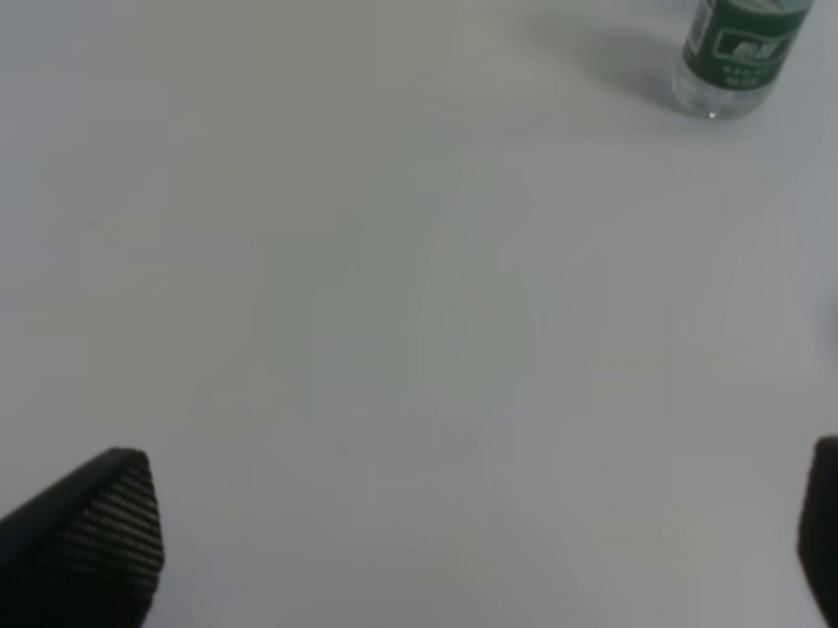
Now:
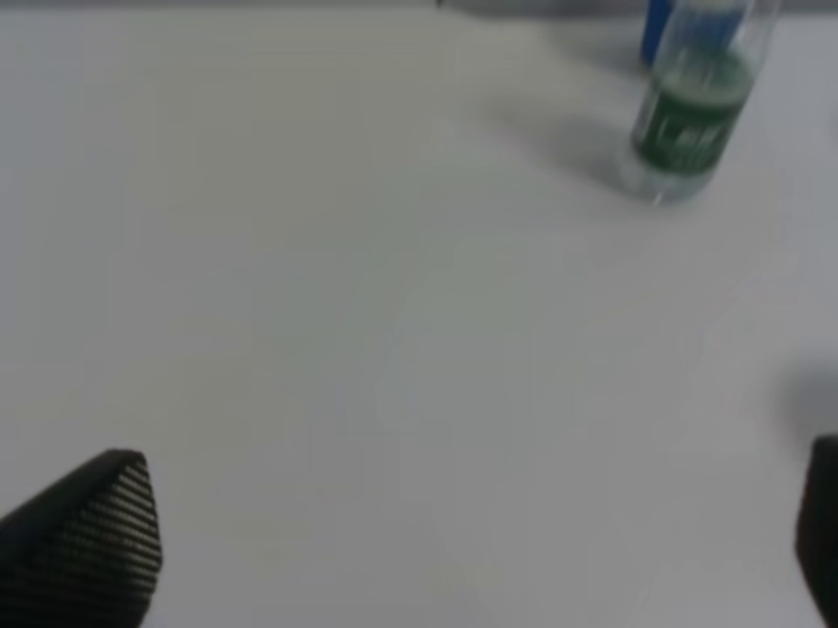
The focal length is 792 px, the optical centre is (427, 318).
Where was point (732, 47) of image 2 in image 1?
out of view
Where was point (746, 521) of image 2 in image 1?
[802, 451]
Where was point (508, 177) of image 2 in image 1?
[552, 96]
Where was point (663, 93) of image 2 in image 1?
[718, 5]
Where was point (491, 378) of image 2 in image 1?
[535, 307]
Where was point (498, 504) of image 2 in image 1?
[542, 434]
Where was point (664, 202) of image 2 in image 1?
[721, 118]
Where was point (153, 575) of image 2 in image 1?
on the gripper
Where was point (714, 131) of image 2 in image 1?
[773, 44]
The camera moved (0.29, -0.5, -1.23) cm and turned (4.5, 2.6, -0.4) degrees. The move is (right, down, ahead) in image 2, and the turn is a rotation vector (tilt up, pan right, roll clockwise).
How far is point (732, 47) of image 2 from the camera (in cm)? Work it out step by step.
In image 1: out of view, so can't triangulate
Depth by eye: about 43.4 cm
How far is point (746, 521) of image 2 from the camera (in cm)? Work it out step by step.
In image 1: (802, 451)
Lens distortion: small
Without the rotation = (802, 451) rotated by (-4.5, -2.6, 0.4) degrees = (763, 515)
Parallax in x = 763 - 746 = 17 px
Pixels from centre = 763 - 427 = 336 px
Depth = (focal length * move right - pixels from centre * move ahead) / parallax = (792 * 0.29 - 336 * (-1.23)) / 17 = (229.68 - (-413.28)) / 17 = 642.96 / 17 = 37.8 cm
